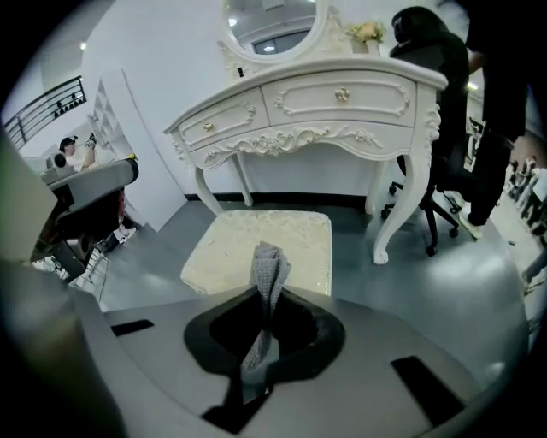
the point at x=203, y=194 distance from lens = 64 centimetres
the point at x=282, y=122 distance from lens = 31 centimetres
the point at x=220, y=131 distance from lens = 37 centimetres
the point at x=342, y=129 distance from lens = 26 centimetres
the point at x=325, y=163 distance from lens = 72 centimetres
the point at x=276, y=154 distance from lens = 39 centimetres
